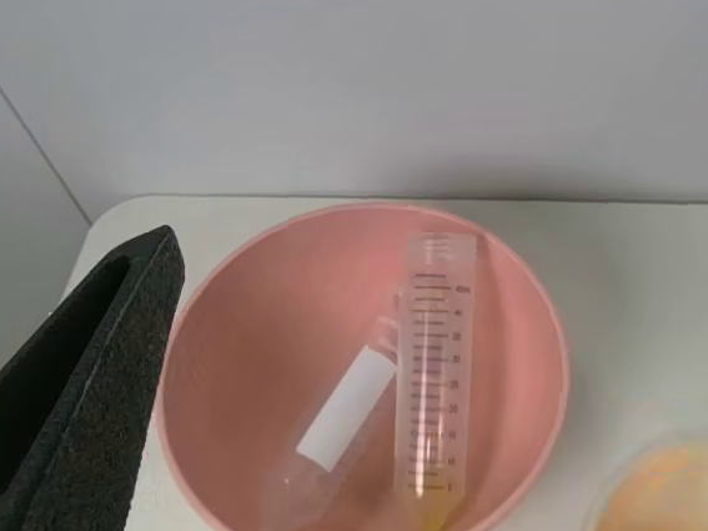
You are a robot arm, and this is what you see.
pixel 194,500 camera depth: 271 millimeters
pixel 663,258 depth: 386 millimeters
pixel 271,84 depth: 374 millimeters
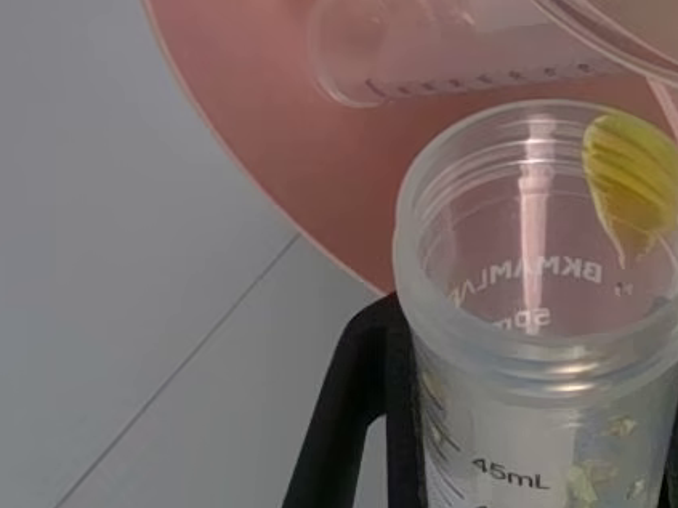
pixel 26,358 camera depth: 364 millimeters
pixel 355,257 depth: 296 millimeters
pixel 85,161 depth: 354 millimeters
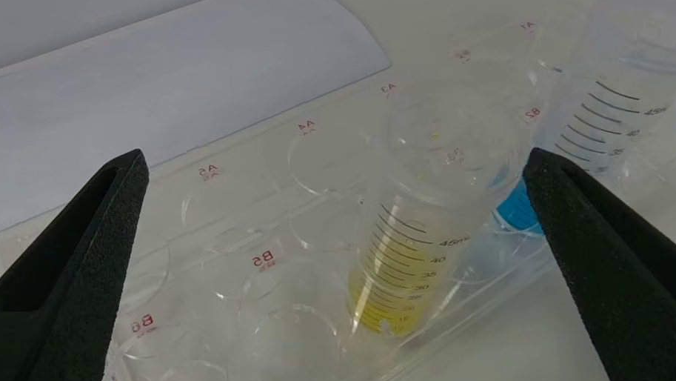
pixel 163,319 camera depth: 191 millimeters
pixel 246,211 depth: 223 millimeters
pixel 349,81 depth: 278 millimeters
